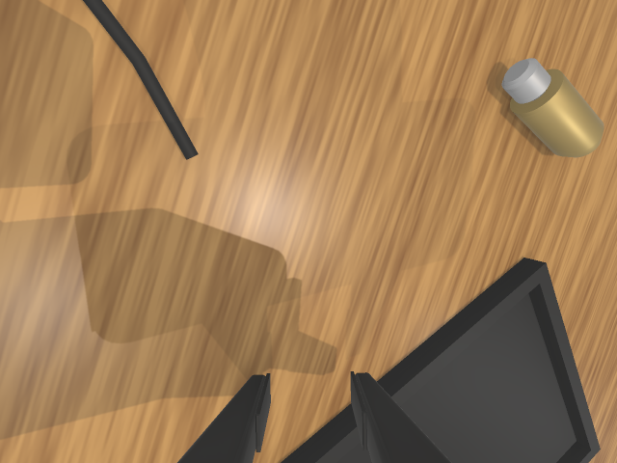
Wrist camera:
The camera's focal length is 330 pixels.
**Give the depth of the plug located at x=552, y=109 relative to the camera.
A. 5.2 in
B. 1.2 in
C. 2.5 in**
A

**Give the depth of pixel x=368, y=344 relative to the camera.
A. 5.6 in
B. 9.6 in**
A

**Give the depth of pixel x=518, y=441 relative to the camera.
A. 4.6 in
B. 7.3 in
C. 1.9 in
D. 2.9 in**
B

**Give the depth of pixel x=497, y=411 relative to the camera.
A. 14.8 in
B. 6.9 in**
B

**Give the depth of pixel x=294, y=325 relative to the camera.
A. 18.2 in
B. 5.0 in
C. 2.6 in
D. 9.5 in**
B

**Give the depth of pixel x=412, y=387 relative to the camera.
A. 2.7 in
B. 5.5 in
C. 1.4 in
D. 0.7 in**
B

